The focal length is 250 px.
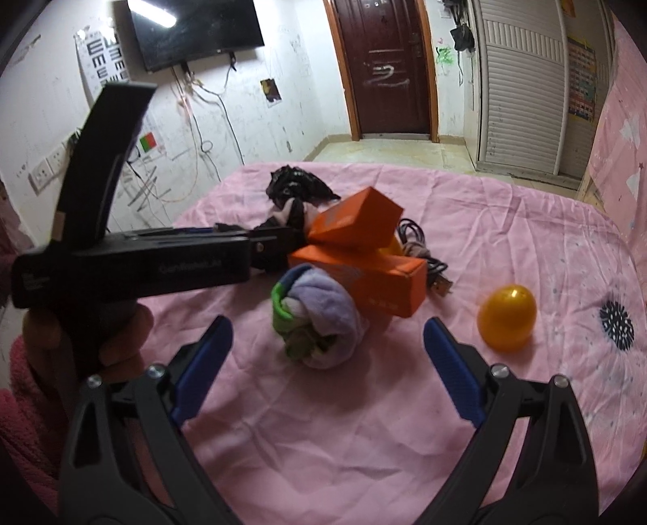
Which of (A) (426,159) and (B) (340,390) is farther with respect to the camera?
(A) (426,159)

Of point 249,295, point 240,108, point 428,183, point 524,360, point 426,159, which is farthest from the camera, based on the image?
point 426,159

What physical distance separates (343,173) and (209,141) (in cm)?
115.4

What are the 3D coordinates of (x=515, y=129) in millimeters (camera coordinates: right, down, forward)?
(1387, -930, 1271)

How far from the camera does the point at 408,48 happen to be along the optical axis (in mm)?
1638

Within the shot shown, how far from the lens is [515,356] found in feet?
0.36

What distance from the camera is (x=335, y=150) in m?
2.35

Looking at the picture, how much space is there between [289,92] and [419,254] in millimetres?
2113

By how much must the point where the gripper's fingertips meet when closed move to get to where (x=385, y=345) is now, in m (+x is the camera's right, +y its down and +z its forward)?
(0.034, 0.018, 0.010)

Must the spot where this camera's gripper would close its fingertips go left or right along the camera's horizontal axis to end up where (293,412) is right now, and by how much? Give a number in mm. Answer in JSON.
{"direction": "left", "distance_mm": 20}

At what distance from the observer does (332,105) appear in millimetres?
2242

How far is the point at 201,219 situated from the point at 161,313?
148 mm

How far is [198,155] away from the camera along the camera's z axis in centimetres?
106.8

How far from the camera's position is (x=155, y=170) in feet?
2.78

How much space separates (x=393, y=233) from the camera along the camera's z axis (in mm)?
125

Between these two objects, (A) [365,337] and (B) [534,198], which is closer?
(A) [365,337]

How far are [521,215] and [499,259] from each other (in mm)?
69

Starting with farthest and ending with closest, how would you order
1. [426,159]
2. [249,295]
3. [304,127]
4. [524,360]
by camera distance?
[304,127]
[426,159]
[249,295]
[524,360]

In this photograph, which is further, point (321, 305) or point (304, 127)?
point (304, 127)

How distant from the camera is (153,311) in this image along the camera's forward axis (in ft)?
0.63

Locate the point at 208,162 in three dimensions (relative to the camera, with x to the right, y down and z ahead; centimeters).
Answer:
(-62.9, -48.6, 113.8)

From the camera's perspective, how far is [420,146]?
2.09 meters

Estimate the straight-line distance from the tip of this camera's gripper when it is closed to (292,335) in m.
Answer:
0.02

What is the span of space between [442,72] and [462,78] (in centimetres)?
21.3

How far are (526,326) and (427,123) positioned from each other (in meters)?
2.57

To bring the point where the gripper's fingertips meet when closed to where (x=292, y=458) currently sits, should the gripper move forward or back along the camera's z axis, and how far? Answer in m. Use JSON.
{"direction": "back", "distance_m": 0.032}

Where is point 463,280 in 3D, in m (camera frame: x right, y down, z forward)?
(0.097, 0.019, 0.159)
